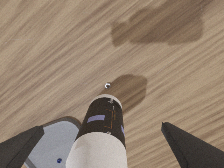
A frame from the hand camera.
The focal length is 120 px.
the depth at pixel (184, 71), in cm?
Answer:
22.7 cm.
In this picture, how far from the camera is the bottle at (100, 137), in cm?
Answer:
13.4 cm.
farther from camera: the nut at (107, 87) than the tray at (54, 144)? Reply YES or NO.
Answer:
NO.
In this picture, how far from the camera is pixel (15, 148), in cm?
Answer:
6.3 cm.
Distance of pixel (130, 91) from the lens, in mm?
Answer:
243 mm.
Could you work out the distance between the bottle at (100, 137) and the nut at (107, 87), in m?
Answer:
0.116 m.
